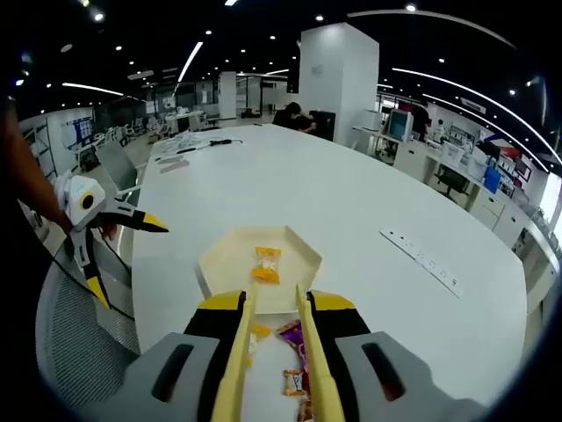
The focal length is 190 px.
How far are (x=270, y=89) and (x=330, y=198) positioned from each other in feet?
21.235

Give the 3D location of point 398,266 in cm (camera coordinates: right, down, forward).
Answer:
(26.8, 12.3, 33.9)

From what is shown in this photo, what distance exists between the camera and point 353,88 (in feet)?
7.521

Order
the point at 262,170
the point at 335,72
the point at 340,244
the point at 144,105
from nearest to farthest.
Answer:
the point at 340,244 < the point at 262,170 < the point at 335,72 < the point at 144,105

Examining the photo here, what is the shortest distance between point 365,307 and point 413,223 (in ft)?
1.173

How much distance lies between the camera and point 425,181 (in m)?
1.963

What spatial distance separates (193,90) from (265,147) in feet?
20.852

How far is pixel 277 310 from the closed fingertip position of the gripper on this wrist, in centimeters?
17.0

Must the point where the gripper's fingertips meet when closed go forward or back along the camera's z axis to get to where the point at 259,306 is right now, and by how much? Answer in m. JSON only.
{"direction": "forward", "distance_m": 0.143}

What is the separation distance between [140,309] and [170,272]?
0.103 meters

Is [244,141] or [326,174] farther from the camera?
[244,141]

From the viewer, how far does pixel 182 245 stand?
37.5cm

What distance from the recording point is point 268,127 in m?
1.597

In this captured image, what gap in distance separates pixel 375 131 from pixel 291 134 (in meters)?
1.555

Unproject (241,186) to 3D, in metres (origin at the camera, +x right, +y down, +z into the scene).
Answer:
(-0.121, -0.084, 0.608)

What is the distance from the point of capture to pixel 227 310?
79 millimetres

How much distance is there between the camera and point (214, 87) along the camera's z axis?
5.286 m

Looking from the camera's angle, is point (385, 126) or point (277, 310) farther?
point (385, 126)

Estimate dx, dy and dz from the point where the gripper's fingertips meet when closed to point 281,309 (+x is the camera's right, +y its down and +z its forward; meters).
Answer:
(-0.006, 0.099, 0.137)

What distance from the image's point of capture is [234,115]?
19.129 ft

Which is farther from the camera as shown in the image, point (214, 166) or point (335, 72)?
point (335, 72)

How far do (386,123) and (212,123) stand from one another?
495.1 cm

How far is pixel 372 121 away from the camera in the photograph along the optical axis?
212.3 cm

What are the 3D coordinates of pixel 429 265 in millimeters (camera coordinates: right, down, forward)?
(372, 133, 328)

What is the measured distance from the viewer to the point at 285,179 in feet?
2.179

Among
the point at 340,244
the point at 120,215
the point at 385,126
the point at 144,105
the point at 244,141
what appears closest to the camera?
the point at 120,215

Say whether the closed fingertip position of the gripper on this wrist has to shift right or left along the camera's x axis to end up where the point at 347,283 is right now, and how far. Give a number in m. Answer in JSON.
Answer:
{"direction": "right", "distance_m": 0.118}
